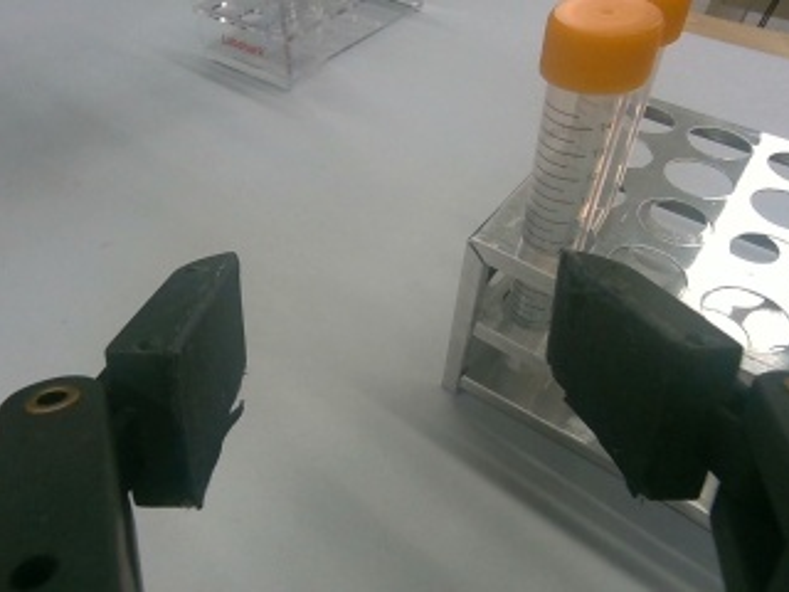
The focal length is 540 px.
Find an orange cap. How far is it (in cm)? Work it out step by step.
Pixel: (600, 45)
Edges: (543, 46), (659, 46)
Apparent size = 659 - 543 = 116 px
Physical size ≈ 2.0 cm
Distance from the camera = focal length * physical size / apparent size = 540 * 2.0 / 116 = 9.3 cm
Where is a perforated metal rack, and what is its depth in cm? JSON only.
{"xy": [743, 223], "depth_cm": 14.1}
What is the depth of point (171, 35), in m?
0.387
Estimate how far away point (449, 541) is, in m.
0.161
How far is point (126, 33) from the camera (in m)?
0.389
